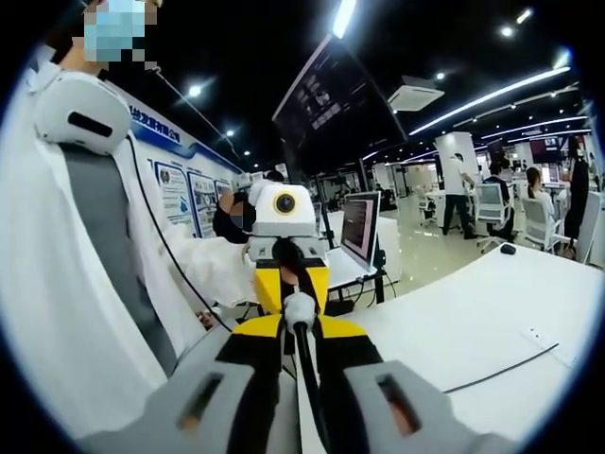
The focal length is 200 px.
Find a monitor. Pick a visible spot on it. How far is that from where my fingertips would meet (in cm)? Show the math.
Where the fingertips would meet: at (308, 318), depth: about 12.5 cm
Monitor: at (362, 207), depth: about 67.3 cm
Forward = object depth - fingertip depth = 67.3 - 12.5 = 54.8 cm
Right of the fingertips: about 20.6 cm
Down from the fingertips: about -13.2 cm
Total distance = sqrt(forward^2 + right^2 + down^2) = sqrt(54.8^2 + 20.6^2 + (-13.2)^2) = 60.0 cm
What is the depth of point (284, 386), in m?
0.334
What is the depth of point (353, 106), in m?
0.457
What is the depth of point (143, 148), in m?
1.399
